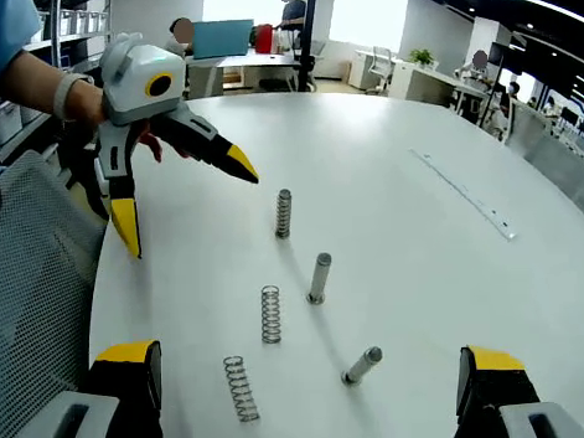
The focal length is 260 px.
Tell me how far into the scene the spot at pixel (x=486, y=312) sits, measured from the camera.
0.7 feet.
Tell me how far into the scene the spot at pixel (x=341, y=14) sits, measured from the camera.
11.2 feet.
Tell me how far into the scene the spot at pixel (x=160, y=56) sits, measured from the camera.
0.6 feet.
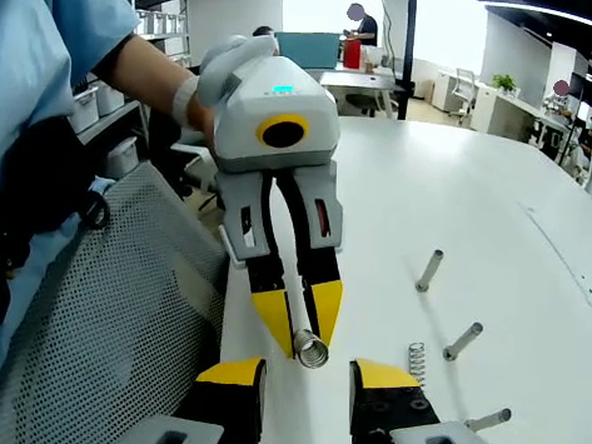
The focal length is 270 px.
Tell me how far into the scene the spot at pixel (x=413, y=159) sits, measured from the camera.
1.8 feet.
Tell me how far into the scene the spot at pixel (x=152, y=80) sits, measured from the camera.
0.8 feet.
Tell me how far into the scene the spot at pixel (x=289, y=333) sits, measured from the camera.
0.5 feet.
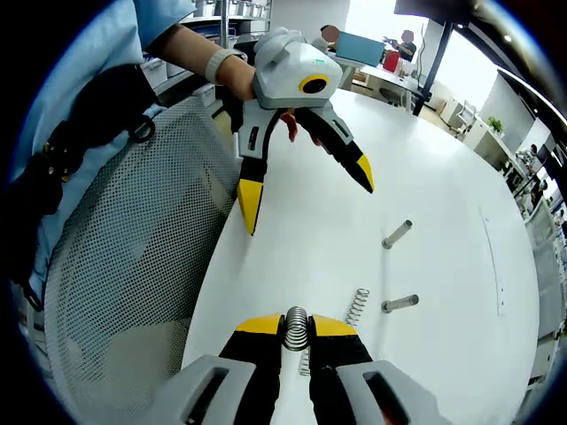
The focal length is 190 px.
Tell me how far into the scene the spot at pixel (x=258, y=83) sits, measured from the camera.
0.5 feet.
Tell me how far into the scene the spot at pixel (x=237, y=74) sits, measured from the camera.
0.5 feet.
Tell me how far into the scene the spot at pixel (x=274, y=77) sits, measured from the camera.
0.4 feet.
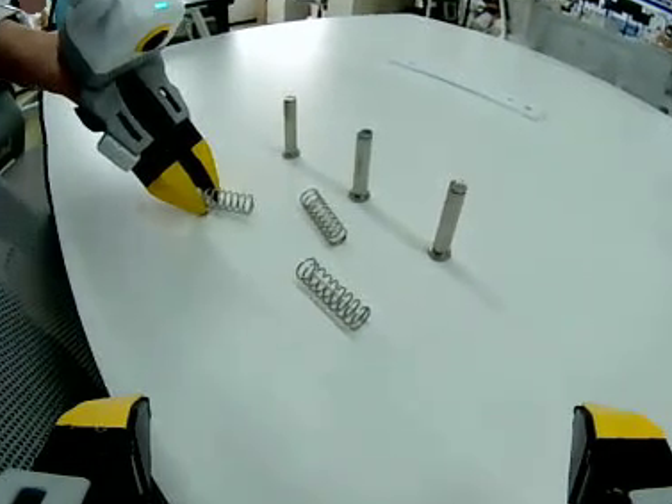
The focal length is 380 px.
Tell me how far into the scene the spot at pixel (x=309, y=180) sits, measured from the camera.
1.1 feet.
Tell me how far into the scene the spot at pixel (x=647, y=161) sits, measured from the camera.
1.4 feet.
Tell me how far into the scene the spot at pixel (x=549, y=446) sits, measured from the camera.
0.5 feet.
